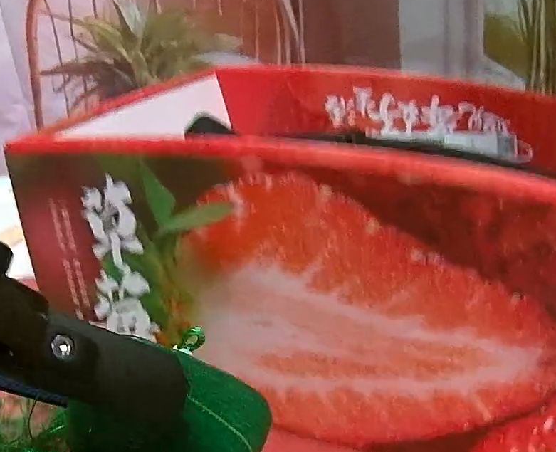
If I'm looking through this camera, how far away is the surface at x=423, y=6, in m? 0.529
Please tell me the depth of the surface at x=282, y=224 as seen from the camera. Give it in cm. 18.7
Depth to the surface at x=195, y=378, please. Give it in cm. 13.2
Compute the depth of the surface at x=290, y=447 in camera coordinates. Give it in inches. 8.6
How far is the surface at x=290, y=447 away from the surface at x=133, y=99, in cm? 22.0
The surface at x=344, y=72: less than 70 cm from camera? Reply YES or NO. YES
